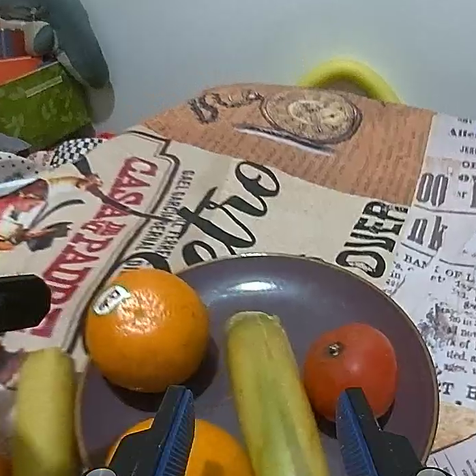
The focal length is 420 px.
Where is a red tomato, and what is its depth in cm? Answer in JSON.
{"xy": [351, 369], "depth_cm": 18.6}
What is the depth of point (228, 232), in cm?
35.5
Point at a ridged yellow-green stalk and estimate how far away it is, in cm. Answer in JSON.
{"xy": [277, 419], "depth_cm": 17.7}
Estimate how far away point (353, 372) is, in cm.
18.6
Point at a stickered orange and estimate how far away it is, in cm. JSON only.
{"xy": [146, 329], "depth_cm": 19.8}
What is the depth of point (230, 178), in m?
0.416
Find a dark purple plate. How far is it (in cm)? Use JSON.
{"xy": [362, 303], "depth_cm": 24.8}
